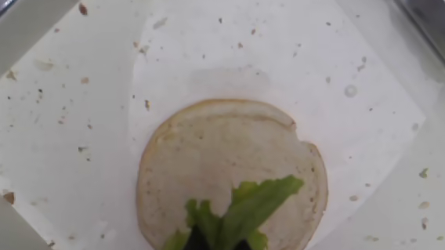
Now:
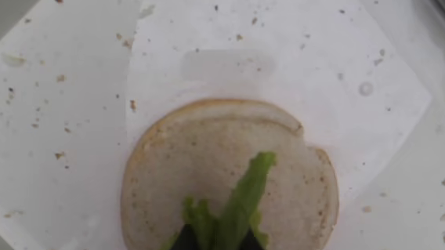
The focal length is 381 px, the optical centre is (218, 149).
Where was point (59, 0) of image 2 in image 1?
[85, 13]
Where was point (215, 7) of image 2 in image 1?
[220, 20]
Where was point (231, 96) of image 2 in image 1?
[233, 96]
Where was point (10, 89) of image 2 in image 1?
[40, 90]
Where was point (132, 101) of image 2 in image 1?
[146, 101]
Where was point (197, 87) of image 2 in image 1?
[203, 89]
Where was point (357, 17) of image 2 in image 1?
[342, 29]
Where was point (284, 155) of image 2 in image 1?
[280, 148]
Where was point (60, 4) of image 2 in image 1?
[85, 16]
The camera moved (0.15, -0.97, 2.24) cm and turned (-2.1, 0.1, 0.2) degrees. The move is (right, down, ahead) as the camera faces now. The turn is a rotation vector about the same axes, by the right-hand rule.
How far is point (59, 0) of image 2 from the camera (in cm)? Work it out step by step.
Match in image 1: (85, 13)
Lens distortion: small
Without the rotation = (85, 13) rotated by (2.1, -0.1, -0.2) degrees = (82, -3)
Parallax in x = 82 − 59 = 23 px
Pixels from centre = 82 − 218 = -136 px
Depth = (focal length × move right − pixels from centre × move ahead) / parallax = (381 × 0.15 − (-136) × 2.24) / 23 = (57.15 − (-304.64)) / 23 = 361.79 / 23 = 15.7 cm
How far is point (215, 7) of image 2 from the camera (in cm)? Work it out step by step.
Match in image 1: (220, 20)
Lens distortion: small
Without the rotation = (220, 20) rotated by (2.1, -0.1, -0.2) degrees = (219, 4)
Parallax in x = 219 − 215 = 4 px, too small to triangulate
Depth ≈ 15.9 cm
